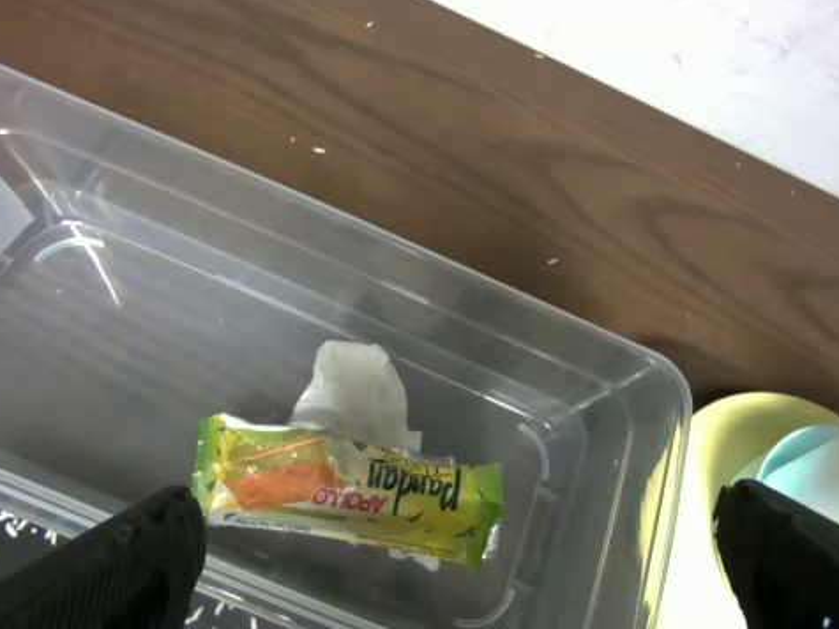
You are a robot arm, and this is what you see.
need to line the fingers up with the green-and-orange wrapper at 288,479, which way, left or right?
Answer: left
Report the distance the green-and-orange wrapper at 288,479 lies ahead of the fingertips along the gripper's heading.
Answer: ~4.5 inches
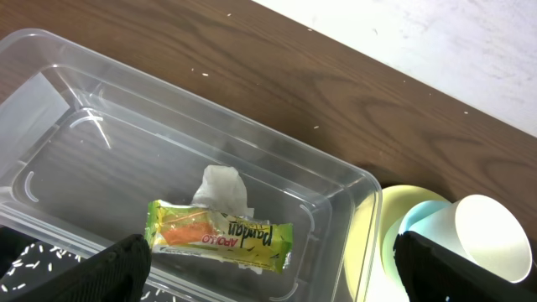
need to line the fingers up with the green-and-orange wrapper at 189,230, which way, left or right?
Answer: left
Report the distance the green-and-orange wrapper at 189,230 lies ahead of the fingertips along the gripper's heading.
Answer: ~4.6 inches
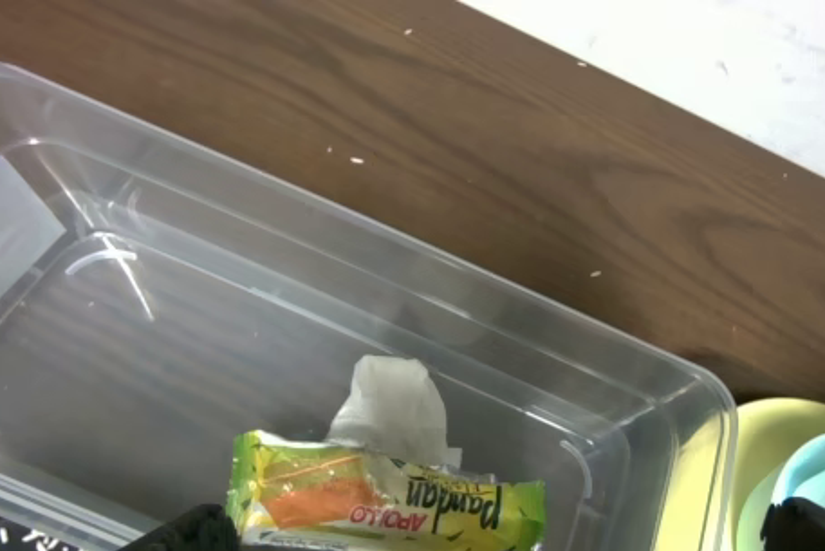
need to line the fingers up with the green-and-orange wrapper at 322,495, which way, left or right?
Answer: left
Report the distance the green-and-orange wrapper at 322,495 lies ahead of the fingertips along the gripper's heading.
Answer: ~4.6 inches
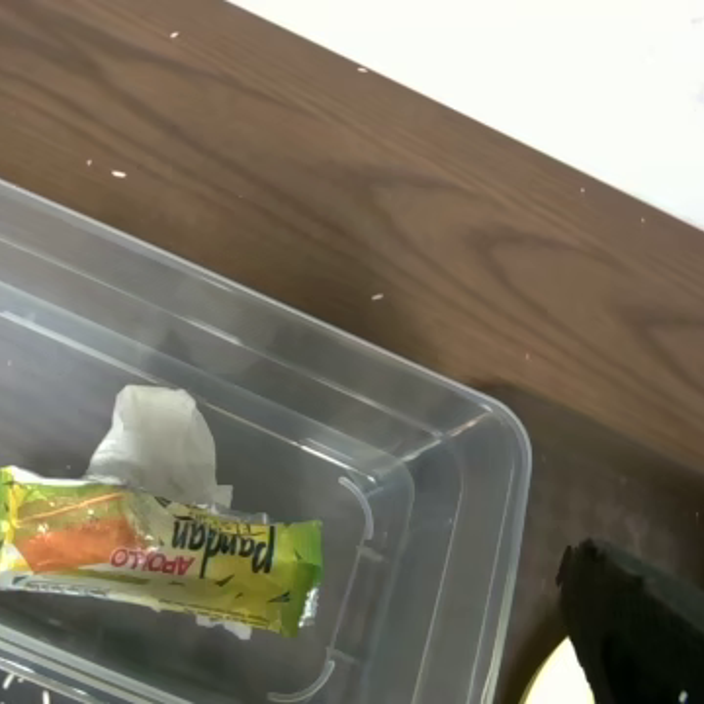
need to line the fingers up with the green-and-orange wrapper at 81,536, which way, left or right?
Answer: left
Report the distance the green-and-orange wrapper at 81,536 lies ahead of the fingertips along the gripper's heading.
Answer: ~4.6 inches
